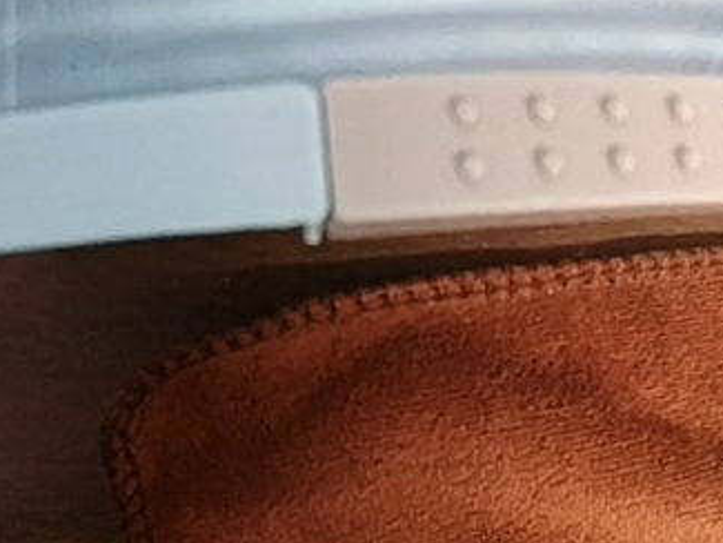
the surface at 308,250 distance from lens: 6 in
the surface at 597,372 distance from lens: 6 in
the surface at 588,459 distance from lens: 6 in
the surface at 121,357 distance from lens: 5 in
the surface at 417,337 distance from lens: 6 in
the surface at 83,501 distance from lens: 5 in
